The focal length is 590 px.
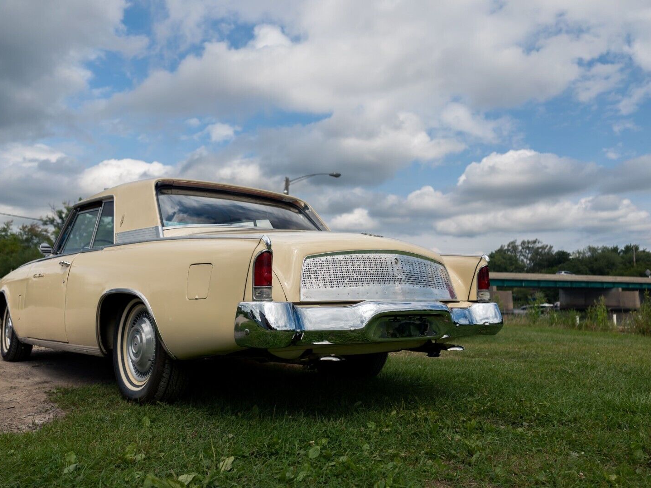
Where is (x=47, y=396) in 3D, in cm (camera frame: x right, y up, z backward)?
(-218, -120, -461)

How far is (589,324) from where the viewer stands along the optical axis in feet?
50.1

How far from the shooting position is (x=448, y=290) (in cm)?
414

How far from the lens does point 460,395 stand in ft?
14.6

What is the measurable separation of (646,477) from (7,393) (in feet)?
15.0

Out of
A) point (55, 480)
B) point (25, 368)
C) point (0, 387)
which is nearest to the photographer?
point (55, 480)

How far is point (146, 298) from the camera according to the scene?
3.88 meters

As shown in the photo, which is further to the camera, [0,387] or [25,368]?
[25,368]

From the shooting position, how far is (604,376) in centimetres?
570

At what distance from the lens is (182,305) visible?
360 cm

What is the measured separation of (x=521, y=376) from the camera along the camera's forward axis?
221 inches

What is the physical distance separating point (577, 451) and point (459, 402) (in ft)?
3.39

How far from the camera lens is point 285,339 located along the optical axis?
10.4ft

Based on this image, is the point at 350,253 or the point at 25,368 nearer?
the point at 350,253

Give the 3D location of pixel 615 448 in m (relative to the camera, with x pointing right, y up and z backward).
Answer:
(1.61, -1.14, -3.25)

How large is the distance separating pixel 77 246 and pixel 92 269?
0.98 metres

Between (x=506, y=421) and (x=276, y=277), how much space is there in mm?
1790

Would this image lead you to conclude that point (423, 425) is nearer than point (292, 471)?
No

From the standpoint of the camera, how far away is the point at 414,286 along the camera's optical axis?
380 cm

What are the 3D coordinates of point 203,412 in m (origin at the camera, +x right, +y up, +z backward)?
(-0.79, -1.10, -3.81)

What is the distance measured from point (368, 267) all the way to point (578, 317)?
46.7ft

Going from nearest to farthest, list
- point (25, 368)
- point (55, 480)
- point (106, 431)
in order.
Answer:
1. point (55, 480)
2. point (106, 431)
3. point (25, 368)

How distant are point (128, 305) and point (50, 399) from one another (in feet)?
3.32
